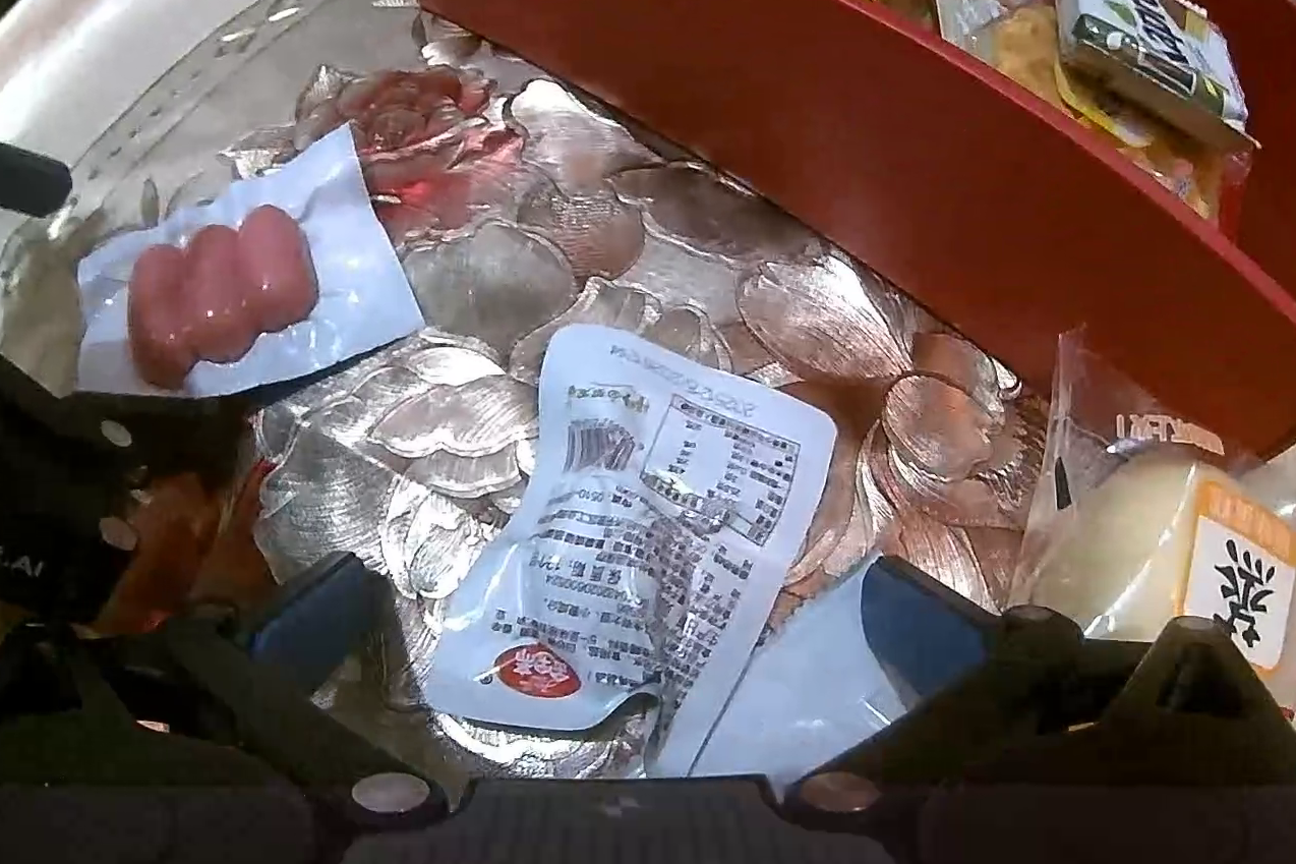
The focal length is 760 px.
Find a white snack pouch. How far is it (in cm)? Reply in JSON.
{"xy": [641, 560], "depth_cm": 14.2}
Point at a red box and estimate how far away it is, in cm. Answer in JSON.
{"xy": [901, 147], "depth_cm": 14.3}
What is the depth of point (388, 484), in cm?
15.6
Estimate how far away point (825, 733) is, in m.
0.126
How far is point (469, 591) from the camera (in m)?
0.146
